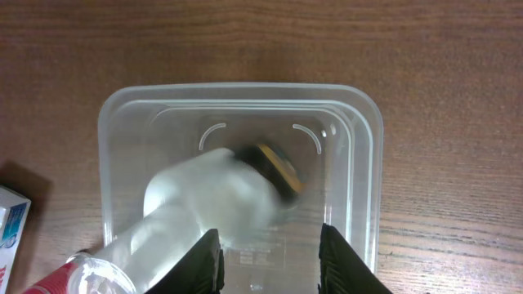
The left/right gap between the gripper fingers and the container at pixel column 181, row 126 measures 7 cm to the left.
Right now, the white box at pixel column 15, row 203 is 27 cm from the gripper tips.
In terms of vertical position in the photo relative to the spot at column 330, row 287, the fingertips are further up.
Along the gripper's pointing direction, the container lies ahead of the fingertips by 14 cm.
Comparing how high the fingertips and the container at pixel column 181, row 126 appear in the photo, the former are lower.
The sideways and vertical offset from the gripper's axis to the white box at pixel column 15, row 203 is 22 cm to the left and 8 cm down.
